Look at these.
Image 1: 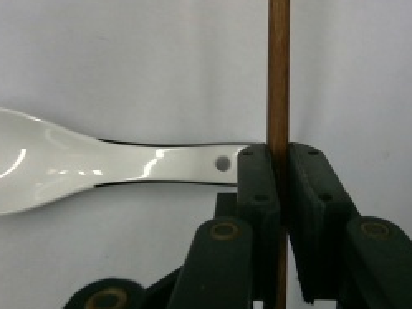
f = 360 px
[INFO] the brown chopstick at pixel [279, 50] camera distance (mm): 84
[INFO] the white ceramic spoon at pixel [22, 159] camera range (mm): 150
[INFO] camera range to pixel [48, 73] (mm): 161
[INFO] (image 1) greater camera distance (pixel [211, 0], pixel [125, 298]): pixel [211, 0]
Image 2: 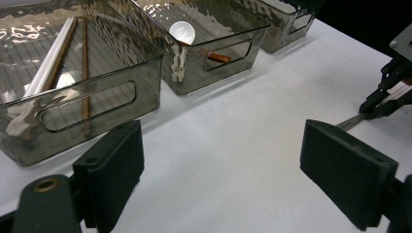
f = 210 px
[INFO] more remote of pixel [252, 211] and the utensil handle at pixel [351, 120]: utensil handle at pixel [351, 120]
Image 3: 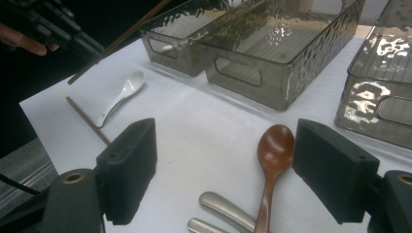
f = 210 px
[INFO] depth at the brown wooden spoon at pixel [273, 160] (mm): 224
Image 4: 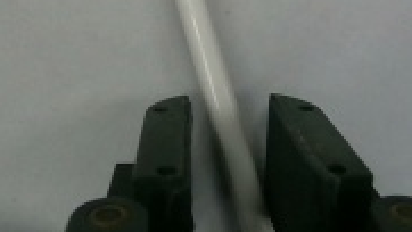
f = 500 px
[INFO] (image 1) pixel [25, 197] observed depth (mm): 147
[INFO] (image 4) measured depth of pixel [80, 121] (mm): 108
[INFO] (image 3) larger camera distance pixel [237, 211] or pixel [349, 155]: pixel [237, 211]
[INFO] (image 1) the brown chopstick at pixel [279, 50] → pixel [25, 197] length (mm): 115
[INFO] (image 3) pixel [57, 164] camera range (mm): 306
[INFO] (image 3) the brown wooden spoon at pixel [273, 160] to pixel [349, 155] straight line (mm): 163
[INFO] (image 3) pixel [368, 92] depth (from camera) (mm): 204
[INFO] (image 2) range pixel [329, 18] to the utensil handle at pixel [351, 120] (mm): 507
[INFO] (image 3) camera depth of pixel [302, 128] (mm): 89
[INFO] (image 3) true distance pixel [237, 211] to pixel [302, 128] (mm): 143
